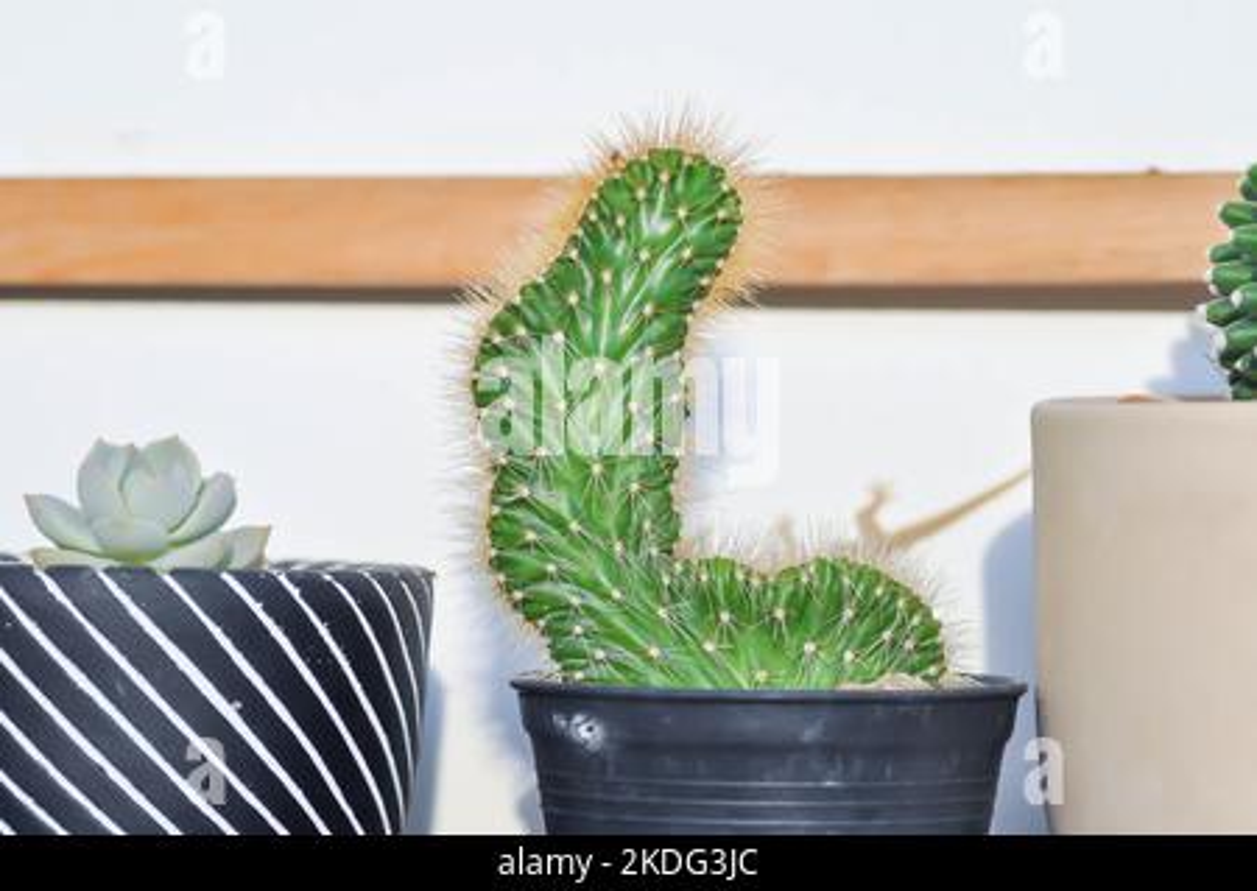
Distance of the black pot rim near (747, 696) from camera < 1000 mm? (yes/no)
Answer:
yes
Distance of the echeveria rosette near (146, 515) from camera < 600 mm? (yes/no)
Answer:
no
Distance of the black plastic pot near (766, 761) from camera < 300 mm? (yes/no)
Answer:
no
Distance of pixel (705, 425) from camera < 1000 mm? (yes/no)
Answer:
yes
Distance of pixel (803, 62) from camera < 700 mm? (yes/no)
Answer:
no
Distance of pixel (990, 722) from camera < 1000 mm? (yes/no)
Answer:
yes
